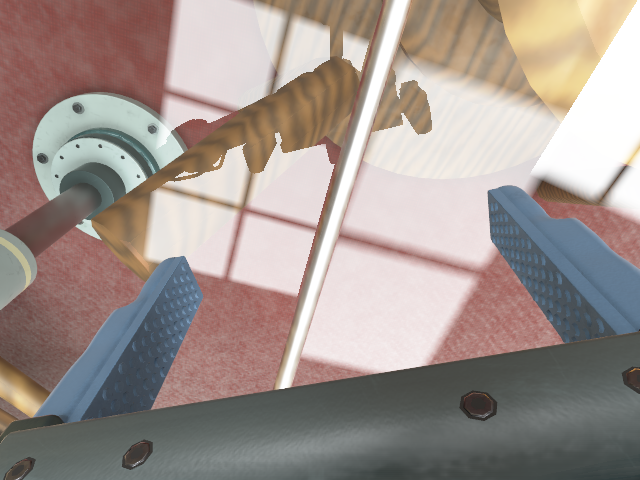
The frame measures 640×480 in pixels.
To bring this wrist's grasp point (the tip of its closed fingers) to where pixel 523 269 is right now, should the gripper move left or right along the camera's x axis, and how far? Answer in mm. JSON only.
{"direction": "right", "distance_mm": 53}

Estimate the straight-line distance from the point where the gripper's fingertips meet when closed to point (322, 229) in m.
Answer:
0.070

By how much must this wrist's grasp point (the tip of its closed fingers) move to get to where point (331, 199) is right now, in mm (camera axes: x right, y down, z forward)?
(1, -24, 61)

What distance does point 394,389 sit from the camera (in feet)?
0.200

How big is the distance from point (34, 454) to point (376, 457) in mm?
57

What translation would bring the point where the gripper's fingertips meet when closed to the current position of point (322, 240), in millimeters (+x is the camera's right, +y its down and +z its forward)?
(-4, -2, 72)

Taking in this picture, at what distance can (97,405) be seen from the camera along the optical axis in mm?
97

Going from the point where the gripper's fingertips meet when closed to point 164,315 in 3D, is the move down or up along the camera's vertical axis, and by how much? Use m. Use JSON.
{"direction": "down", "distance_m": 0.022}

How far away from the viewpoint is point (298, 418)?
6.1 cm

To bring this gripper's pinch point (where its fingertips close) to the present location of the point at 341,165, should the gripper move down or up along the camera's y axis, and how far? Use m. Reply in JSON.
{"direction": "up", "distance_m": 0.040}

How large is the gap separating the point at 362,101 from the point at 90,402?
0.156 m

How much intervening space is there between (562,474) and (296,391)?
3.6cm

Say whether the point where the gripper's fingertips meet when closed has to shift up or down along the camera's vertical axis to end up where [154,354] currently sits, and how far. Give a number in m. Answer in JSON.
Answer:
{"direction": "down", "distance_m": 0.031}

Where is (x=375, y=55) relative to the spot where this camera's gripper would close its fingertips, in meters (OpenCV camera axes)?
(0.019, -0.083, 0.028)

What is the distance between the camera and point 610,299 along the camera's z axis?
8.2 centimetres

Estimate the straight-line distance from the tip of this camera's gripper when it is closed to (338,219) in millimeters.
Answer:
67

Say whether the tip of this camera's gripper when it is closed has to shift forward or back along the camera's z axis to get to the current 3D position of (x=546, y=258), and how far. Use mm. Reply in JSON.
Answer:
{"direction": "back", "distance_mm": 51}

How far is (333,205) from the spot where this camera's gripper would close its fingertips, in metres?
0.065

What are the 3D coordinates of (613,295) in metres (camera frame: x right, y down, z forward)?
(0.059, 0.011, 0.083)

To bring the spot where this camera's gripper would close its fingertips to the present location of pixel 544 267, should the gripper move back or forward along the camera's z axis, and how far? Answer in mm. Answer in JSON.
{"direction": "back", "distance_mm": 49}
